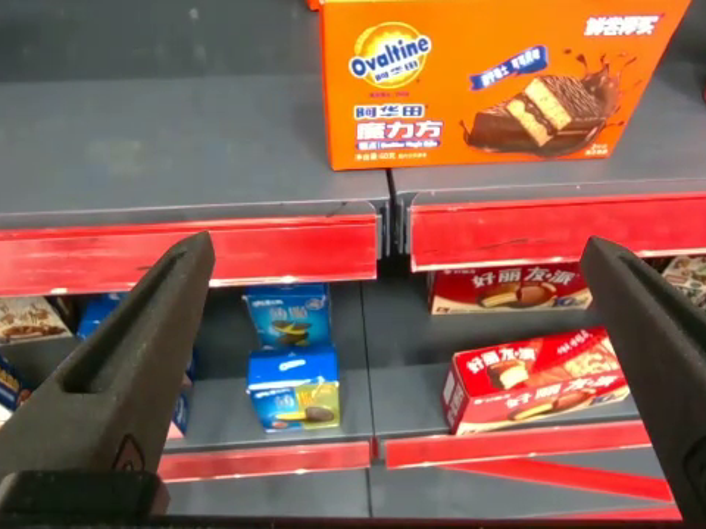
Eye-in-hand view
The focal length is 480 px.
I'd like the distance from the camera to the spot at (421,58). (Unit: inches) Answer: 9.8 in, roughly.
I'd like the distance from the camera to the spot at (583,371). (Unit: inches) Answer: 19.8 in, roughly.
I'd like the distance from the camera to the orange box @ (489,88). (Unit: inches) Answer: 10.4 in, roughly.
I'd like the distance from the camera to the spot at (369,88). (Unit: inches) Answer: 10.4 in, roughly.
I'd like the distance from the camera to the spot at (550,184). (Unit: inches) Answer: 11.3 in, roughly.
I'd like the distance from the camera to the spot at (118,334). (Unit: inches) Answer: 3.5 in, roughly.
